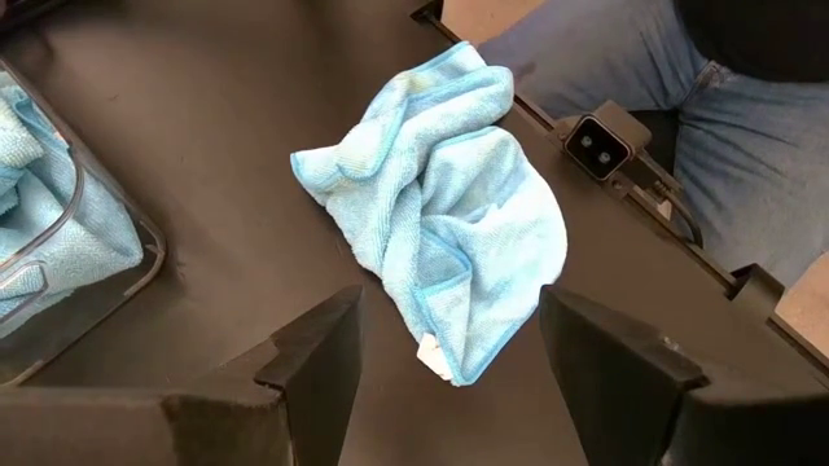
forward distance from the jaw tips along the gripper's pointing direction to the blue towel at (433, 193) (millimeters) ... 188
